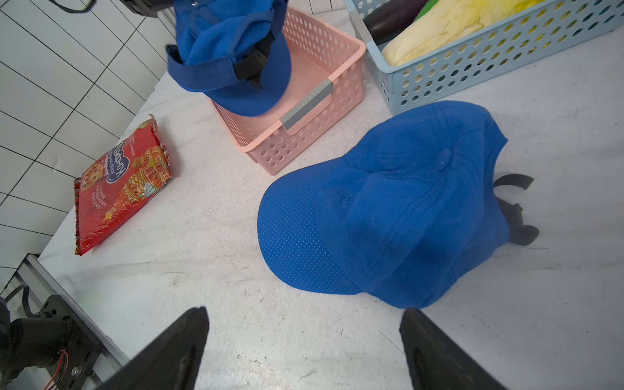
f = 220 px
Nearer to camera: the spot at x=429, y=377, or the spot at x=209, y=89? spot at x=429, y=377
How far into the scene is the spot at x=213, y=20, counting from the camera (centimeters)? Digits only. 27.0
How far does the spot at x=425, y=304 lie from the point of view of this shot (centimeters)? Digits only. 20.4
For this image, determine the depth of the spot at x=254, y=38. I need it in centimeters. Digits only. 26.4
